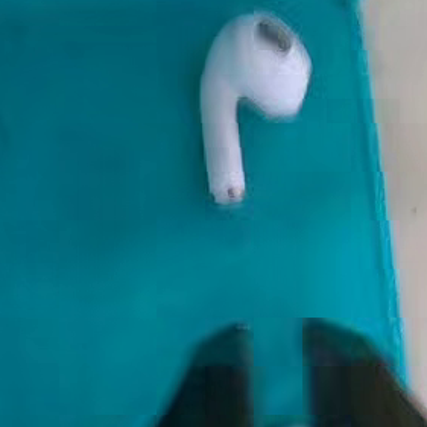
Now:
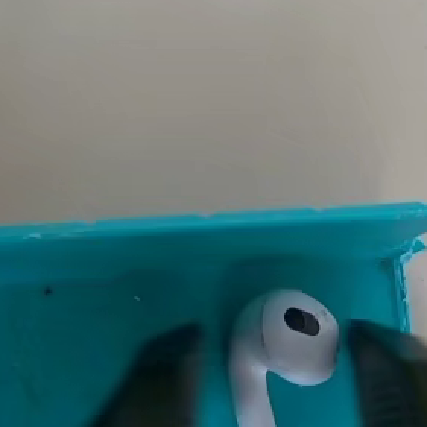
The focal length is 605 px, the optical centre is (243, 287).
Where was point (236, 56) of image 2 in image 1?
out of view
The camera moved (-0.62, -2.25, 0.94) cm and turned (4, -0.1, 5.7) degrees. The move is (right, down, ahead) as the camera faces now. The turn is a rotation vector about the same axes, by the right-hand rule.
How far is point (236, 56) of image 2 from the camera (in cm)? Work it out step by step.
Match in image 1: out of view, so can't triangulate
Estimated depth ≈ 12.4 cm
